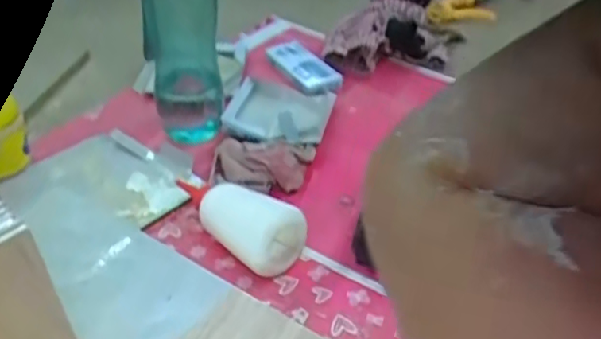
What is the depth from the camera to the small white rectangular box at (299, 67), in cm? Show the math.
Edge pixels: (274, 45), (336, 92)
Physical span parallel to the image plane ≈ 11.0 cm
Span in the image = √((336 - 274)² + (92 - 45)²) = 78 px
Focal length ≈ 610 px
Depth = focal length · physical span / span in the image = 610 · 11.0 / 78 = 86.0 cm
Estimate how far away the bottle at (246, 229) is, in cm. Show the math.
Edge pixels: (200, 202), (301, 253)
Physical span parallel to the image plane ≈ 10.7 cm
Span in the image = √((301 - 200)² + (253 - 202)²) = 113 px
Depth = focal length · physical span / span in the image = 610 · 10.7 / 113 = 57.8 cm
